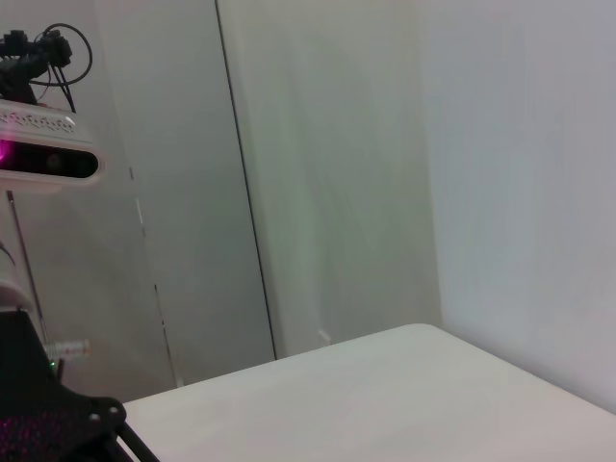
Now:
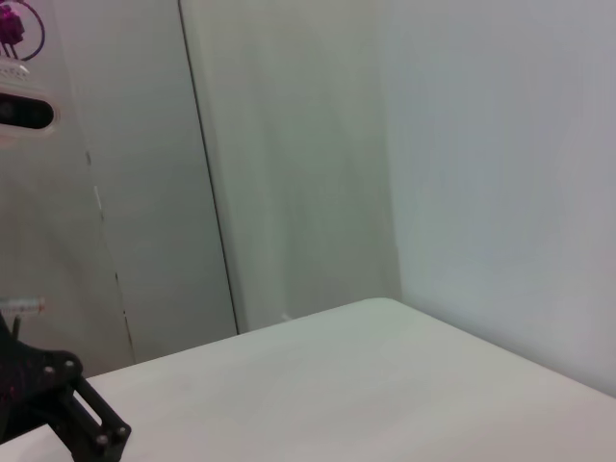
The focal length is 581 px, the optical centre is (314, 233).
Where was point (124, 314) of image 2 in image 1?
[163, 325]
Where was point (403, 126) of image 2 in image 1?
[445, 151]
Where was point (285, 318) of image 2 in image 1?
[322, 334]
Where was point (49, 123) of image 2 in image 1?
[94, 172]
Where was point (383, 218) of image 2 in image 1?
[422, 239]
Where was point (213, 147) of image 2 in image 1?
[250, 161]
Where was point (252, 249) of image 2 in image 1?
[289, 263]
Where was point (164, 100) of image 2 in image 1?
[203, 114]
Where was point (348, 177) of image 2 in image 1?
[387, 196]
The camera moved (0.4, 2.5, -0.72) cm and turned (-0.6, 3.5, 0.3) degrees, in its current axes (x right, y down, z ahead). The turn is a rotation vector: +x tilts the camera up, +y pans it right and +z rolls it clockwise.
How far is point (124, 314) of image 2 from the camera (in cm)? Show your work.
In image 1: (163, 325)
Lens distortion: small
With the camera's turn undone = (163, 325) rotated by (0.6, -3.5, -0.3) degrees = (125, 321)
Parallax in y = 321 - 314 = 7 px, too small to triangulate
Depth by eye: about 208.7 cm
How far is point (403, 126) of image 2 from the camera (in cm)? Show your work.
In image 1: (445, 151)
Lens distortion: small
With the camera's turn undone = (445, 151) rotated by (0.6, -3.5, -0.3) degrees = (408, 145)
Parallax in y = 145 - 126 = 19 px
Pixels from centre = 145 - 233 = -88 px
Depth = (focal length * move down - pixels from centre * move ahead) / parallax = (581 * 2.5 - (-88) * (-0.72)) / 19 = (1452.5 - 63.36) / 19 = 1389.14 / 19 = 73.1 cm
